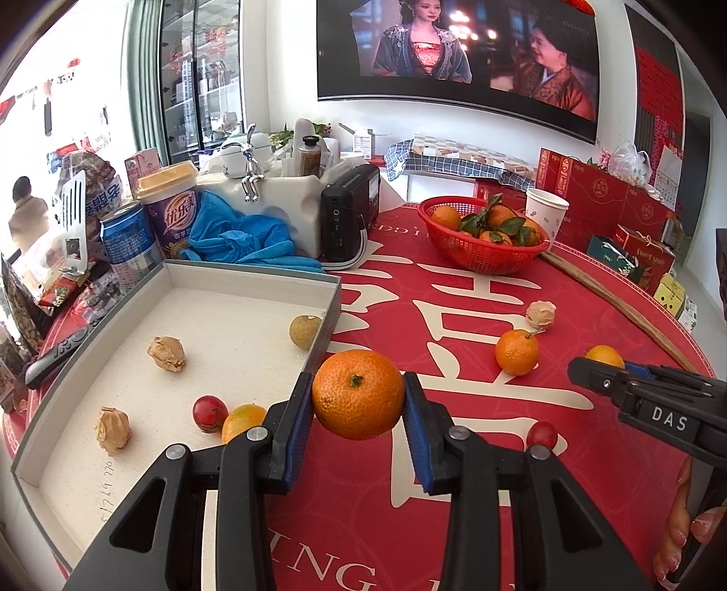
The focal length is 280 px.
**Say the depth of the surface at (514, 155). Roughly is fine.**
That's 1.39 meters.

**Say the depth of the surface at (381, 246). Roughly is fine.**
That's 0.34 meters.

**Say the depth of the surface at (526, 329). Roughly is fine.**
That's 0.22 meters.

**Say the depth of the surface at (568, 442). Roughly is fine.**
That's 0.14 meters.

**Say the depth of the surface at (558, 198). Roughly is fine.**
That's 0.32 meters.

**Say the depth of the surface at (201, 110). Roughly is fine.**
That's 1.46 meters.

